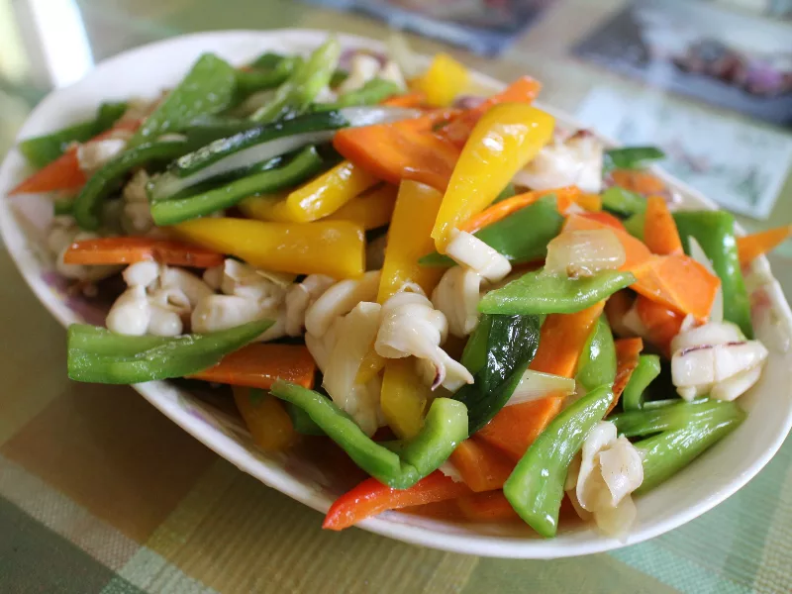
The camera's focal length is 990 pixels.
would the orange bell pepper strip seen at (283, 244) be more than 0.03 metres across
No.
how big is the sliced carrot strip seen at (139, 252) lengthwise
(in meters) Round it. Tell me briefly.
Looks like 0.05 metres.
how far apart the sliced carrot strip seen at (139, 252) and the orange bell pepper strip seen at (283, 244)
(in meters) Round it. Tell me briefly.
Roughly 0.05 metres in a straight line.
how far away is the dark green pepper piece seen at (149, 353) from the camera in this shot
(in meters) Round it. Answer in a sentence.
Its depth is about 0.29 metres.
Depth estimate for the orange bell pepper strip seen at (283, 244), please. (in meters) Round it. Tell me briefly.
About 0.31 metres from the camera.
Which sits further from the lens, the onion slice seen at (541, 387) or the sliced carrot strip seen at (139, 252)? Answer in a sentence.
It would be the sliced carrot strip.
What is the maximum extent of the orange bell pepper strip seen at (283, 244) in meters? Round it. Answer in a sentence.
It's about 0.06 metres long.
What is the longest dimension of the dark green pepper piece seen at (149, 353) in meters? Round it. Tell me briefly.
close to 0.06 metres
